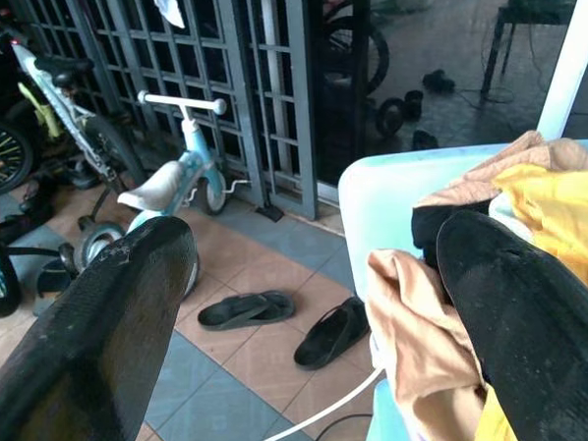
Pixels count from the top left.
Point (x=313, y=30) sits 1.037 metres from the camera.
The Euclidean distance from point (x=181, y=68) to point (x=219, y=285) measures 0.722 metres.
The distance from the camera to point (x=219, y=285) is 1.137 metres.
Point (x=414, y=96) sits 1.015 metres from the camera.
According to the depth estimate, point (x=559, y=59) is 0.782 metres from the camera.
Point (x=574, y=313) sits 0.061 metres from the camera.
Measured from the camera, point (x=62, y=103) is 1.386 metres away.
